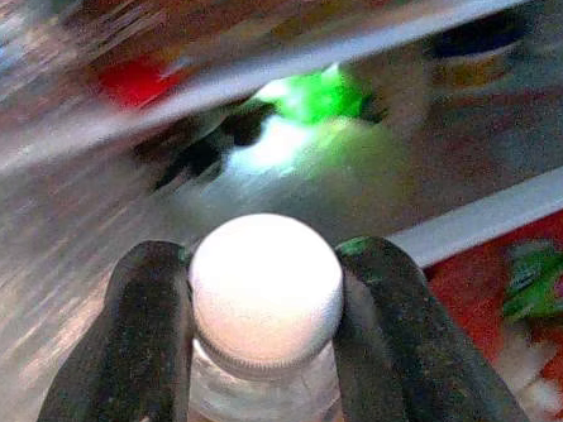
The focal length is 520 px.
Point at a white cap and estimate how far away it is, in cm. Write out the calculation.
Position in the image: (266, 277)
Endpoints: (266, 215), (266, 378)
Size in the image = 378 − 215 = 163 px
Physical size ≈ 2.9 cm
Depth = focal length × physical size ÷ size in the image = 520 × 2.9 ÷ 163 = 9.3 cm
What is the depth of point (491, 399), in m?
0.061
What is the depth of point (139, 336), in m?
0.069
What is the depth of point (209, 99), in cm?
23.7
